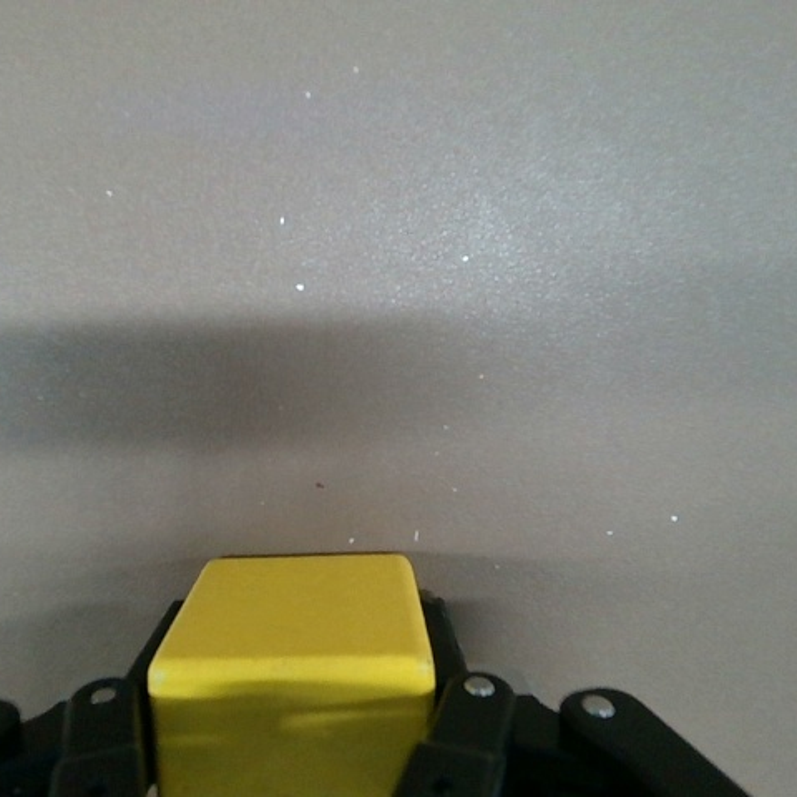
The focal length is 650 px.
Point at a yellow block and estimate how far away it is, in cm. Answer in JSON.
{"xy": [293, 673], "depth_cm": 10.7}
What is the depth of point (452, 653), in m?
0.13
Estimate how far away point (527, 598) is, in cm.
15.8
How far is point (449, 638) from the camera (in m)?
0.14
